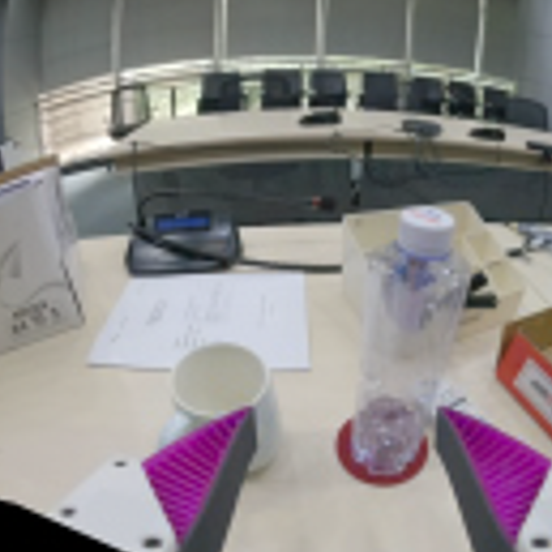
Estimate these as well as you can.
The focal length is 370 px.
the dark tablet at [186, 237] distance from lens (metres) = 0.64
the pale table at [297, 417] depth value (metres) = 0.37
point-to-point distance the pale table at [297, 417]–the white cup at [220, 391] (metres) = 0.09
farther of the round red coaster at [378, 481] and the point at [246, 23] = point at [246, 23]
